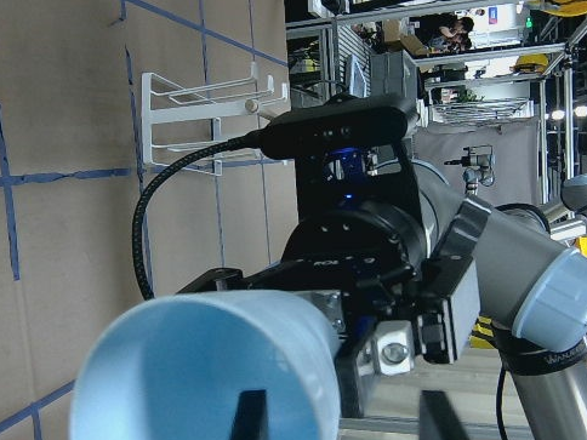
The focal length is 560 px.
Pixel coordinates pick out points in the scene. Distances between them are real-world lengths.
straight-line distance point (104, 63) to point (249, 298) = 64.8 cm
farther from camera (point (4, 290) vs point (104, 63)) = point (104, 63)
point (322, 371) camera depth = 15.7 cm
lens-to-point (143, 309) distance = 15.8 cm
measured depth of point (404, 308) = 21.6 cm
